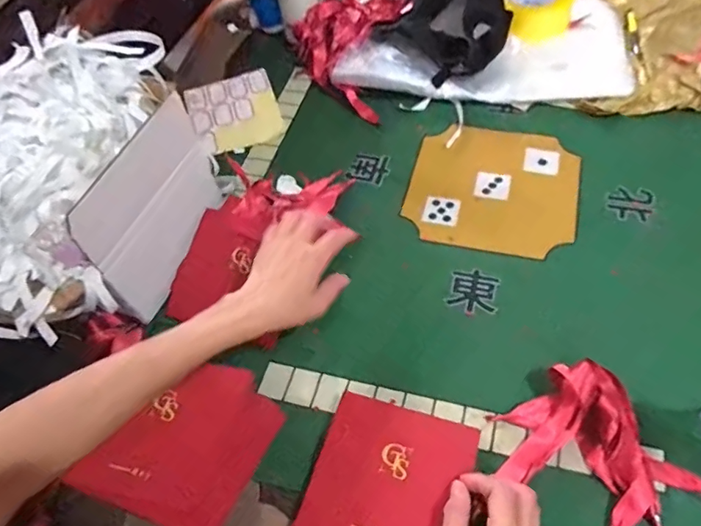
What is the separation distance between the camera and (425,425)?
1.501 feet

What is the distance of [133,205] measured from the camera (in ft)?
1.713

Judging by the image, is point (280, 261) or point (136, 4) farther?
point (136, 4)

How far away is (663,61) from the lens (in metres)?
0.753

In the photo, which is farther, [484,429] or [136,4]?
[136,4]

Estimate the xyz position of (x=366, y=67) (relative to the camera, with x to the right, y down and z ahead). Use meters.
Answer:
(0.024, -0.281, 0.758)

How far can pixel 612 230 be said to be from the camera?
59.4 centimetres

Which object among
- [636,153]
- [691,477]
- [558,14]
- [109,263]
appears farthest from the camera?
[558,14]

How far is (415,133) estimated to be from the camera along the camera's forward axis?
28.65 inches

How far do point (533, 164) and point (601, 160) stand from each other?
8.9cm

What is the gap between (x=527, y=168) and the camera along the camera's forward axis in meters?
0.675

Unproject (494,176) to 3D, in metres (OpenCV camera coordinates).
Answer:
(0.192, -0.111, 0.671)

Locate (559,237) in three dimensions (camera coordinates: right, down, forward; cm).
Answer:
(25.3, -2.9, 59.7)

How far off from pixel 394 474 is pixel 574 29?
74.0 centimetres

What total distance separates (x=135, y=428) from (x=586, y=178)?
2.006ft

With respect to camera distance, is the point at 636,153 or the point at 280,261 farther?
the point at 636,153

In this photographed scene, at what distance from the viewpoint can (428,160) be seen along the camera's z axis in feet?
2.287

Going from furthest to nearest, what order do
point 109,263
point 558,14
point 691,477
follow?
point 558,14 > point 109,263 > point 691,477

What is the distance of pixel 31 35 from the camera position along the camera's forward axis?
0.451 metres

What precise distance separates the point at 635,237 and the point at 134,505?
0.613m

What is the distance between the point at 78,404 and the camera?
0.349 meters

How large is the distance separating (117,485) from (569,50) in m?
0.830

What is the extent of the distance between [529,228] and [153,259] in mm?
449
